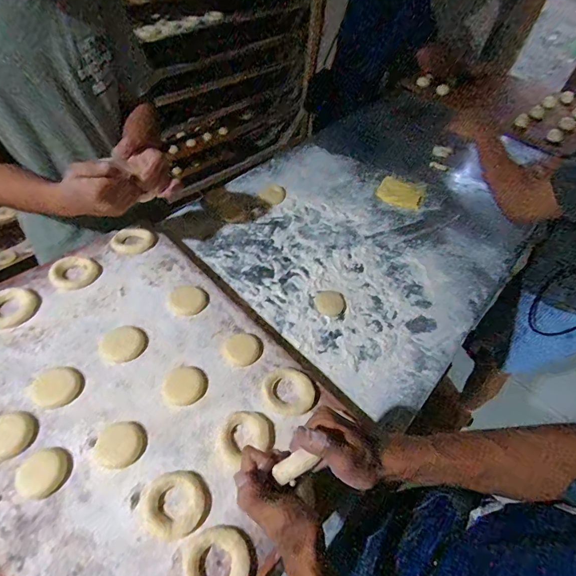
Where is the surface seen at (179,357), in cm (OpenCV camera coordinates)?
(-16.8, 10.6, 55.7)

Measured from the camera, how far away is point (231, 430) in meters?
0.492

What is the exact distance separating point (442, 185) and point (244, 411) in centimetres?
79.9

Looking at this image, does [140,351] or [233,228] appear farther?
[233,228]

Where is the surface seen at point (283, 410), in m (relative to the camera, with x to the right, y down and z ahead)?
(-0.006, 0.176, 0.525)

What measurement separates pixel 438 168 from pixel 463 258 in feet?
1.059

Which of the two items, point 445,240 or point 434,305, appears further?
point 445,240

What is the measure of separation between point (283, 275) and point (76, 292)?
37.5cm

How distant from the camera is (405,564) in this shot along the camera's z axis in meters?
0.389

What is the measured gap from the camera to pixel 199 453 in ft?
1.568

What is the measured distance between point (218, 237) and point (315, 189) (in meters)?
0.290

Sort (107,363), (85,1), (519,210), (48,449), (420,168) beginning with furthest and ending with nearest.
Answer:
(420,168) > (519,210) > (85,1) > (107,363) > (48,449)

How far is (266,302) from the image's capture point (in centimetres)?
68.6

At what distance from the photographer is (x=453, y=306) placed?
709 millimetres

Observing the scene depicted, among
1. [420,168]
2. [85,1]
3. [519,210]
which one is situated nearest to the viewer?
[85,1]

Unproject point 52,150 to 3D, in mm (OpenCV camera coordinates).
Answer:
(-450, -262, 680)

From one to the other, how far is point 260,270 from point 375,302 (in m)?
0.236

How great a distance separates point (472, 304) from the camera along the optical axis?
2.344 ft

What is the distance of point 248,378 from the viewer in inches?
21.67

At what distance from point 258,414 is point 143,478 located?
0.539ft

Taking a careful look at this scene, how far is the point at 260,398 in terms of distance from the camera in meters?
0.532

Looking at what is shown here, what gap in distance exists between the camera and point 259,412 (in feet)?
1.711
